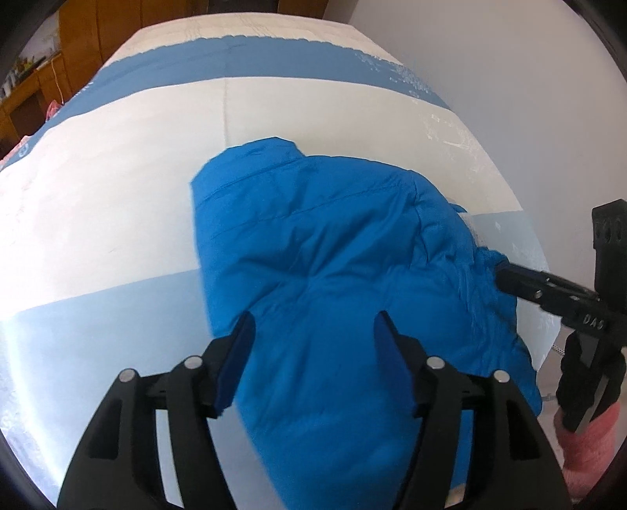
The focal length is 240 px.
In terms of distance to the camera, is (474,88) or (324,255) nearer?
(324,255)

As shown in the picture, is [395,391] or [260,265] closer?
[395,391]

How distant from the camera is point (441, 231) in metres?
0.143

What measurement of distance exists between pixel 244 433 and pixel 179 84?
448 mm

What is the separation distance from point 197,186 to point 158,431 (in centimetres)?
19.7

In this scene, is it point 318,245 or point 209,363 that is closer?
point 209,363

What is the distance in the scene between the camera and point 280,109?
0.907 ft

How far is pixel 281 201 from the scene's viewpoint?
146 mm

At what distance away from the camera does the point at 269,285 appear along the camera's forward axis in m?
0.136

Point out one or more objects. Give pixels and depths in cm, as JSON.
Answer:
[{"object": "blue jacket", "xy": [333, 254], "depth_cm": 14.3}, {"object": "bed", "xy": [117, 188], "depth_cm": 18.0}]

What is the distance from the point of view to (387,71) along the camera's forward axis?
45.7cm

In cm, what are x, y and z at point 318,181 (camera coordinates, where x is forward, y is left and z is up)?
(14.8, -0.3, 4.9)

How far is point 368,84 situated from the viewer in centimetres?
37.9

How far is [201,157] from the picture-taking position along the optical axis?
218mm

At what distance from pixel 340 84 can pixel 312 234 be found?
36.1 centimetres

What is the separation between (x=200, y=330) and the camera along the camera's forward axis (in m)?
0.162

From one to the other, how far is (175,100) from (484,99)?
0.699m

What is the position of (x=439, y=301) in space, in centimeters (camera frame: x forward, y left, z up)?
(13.3, -7.7, -2.6)
